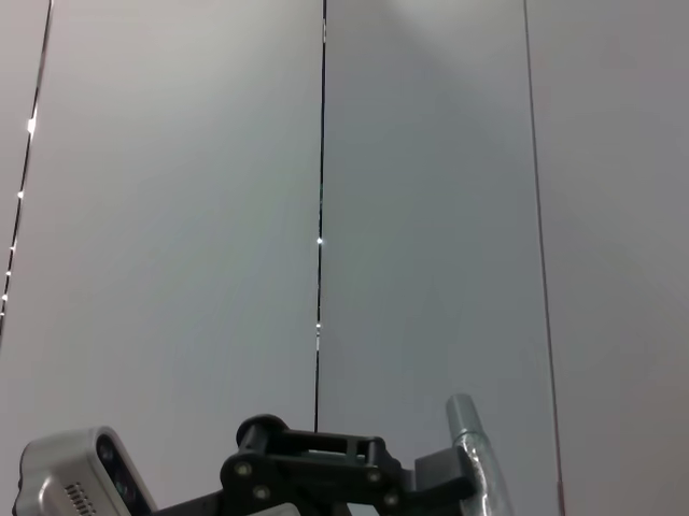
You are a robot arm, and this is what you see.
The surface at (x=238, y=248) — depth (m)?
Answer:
Roughly 0.904 meters from the viewpoint.
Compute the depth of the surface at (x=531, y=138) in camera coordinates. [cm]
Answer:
Looks like 68.1 centimeters.
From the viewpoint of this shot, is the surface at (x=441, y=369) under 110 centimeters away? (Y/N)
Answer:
Y.
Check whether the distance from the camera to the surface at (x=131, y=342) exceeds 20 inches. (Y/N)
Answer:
Y.
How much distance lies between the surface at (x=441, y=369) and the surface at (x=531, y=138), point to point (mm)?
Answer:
269 millimeters
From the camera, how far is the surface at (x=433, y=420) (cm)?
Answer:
Roughly 72.9 centimeters from the viewpoint.
